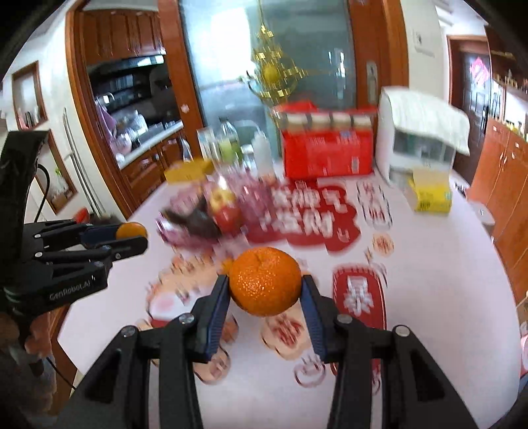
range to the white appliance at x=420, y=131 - 358 mm
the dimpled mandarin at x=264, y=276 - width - 40 mm
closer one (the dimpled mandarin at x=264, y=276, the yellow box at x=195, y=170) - the dimpled mandarin
